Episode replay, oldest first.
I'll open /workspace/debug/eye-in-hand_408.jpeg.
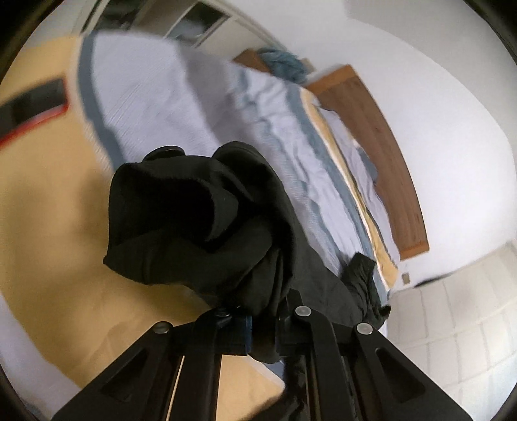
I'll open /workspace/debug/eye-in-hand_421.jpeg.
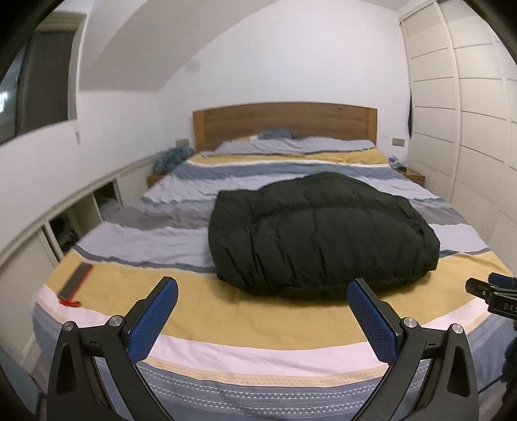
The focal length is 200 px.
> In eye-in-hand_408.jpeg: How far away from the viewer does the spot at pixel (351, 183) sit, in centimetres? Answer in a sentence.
The picture puts the spot at pixel (351, 183) at a depth of 117.9 centimeters.
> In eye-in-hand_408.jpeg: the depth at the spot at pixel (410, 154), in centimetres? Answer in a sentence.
Relative to the camera, the spot at pixel (410, 154) sits at a depth of 122.5 centimeters.
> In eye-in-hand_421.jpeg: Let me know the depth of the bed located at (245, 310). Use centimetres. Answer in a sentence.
Measured from the camera, the bed located at (245, 310) is 34.0 centimeters away.
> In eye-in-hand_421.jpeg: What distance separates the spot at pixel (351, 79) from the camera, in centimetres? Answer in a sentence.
By my estimate, the spot at pixel (351, 79) is 138.5 centimeters from the camera.
